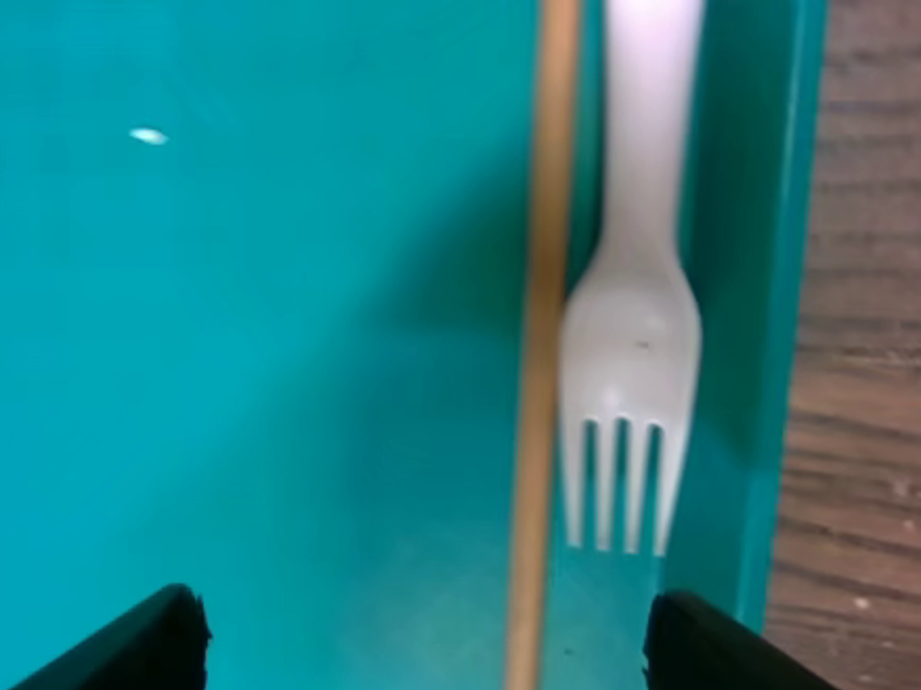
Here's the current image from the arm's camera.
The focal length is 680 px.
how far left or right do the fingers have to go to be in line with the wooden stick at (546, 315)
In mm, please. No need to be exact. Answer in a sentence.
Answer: I need to move sideways to line up with the wooden stick at (546, 315), and the move is 24 millimeters right.
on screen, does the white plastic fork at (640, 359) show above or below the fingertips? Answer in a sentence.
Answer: The white plastic fork at (640, 359) appears above the fingertips in the 2D image.
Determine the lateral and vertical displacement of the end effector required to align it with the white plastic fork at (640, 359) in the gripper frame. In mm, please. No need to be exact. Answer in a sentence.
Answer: The sideways and vertical offset from the gripper's axis to the white plastic fork at (640, 359) is 41 millimeters right and 20 millimeters up.
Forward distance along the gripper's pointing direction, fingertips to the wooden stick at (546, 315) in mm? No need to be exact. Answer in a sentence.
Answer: Moving straight along its axis, the tool tip reaches the level of the wooden stick at (546, 315) after 57 millimeters.
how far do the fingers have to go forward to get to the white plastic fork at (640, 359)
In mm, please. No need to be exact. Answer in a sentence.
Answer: To be level with the white plastic fork at (640, 359), the gripper must still advance 47 millimeters.
